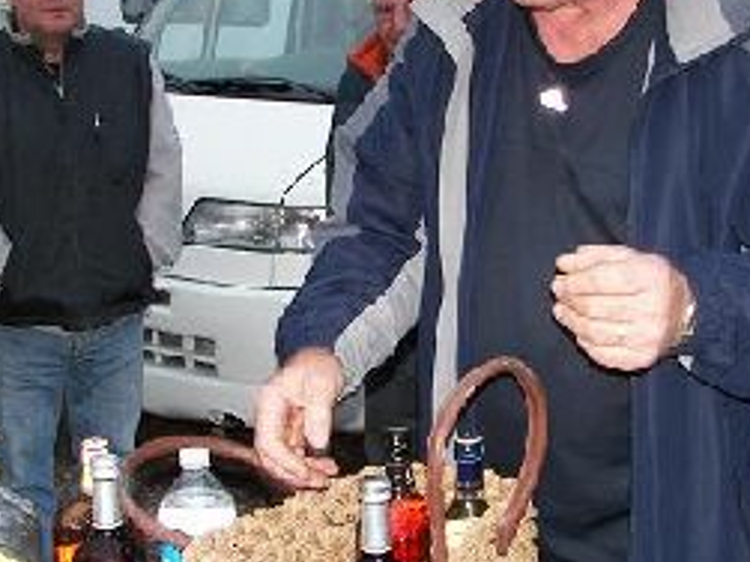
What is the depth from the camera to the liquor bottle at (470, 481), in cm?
212.3
